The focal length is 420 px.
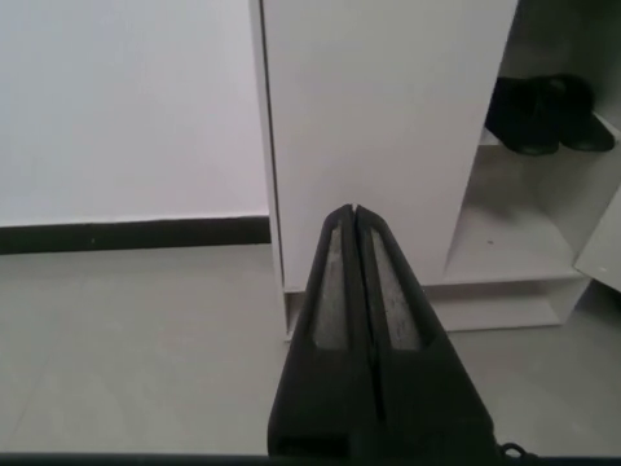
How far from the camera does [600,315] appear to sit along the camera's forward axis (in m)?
0.811

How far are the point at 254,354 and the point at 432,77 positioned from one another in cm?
53.7

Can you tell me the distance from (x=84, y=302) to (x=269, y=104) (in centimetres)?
62.2

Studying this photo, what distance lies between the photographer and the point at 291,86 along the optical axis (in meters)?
0.444

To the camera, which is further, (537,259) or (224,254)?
(224,254)

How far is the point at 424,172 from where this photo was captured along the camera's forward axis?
53.5 centimetres

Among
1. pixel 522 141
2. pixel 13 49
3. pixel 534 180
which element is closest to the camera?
pixel 522 141

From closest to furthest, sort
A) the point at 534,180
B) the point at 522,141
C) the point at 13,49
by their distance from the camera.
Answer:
the point at 522,141, the point at 13,49, the point at 534,180

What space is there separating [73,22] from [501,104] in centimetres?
66.5

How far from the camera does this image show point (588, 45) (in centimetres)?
65.6

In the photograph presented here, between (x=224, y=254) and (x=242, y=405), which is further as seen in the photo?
(x=224, y=254)

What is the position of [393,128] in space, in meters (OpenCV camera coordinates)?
(0.097, -0.121, 0.491)

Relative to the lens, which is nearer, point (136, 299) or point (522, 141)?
point (522, 141)

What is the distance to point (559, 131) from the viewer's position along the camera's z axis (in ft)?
1.923

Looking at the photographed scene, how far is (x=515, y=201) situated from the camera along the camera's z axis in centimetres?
82.2

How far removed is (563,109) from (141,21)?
0.650 meters

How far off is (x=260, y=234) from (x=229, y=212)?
83 mm

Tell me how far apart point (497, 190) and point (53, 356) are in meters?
0.892

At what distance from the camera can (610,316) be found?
0.809 m

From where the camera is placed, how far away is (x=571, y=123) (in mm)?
591

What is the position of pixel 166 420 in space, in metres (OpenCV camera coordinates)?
(-0.229, 0.297, 0.671)

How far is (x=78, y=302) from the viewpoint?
841 mm

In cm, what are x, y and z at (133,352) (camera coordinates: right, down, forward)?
(-31.6, 21.4, 76.0)
